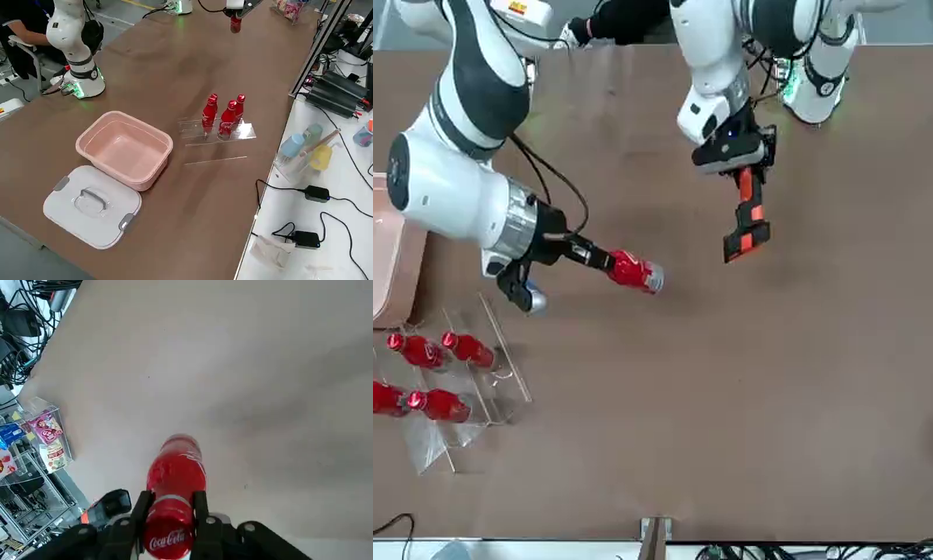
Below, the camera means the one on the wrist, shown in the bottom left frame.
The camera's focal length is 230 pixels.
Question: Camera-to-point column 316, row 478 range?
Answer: Around 48.9 cm.

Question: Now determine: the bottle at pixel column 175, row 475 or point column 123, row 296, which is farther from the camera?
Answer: point column 123, row 296

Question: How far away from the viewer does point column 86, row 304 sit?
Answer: Maybe 61.9 cm.

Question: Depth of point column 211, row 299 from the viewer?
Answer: Close to 43.7 cm.

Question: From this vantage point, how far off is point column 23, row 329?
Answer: Roughly 77.1 cm.

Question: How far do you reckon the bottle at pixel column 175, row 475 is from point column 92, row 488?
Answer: About 116.3 cm.

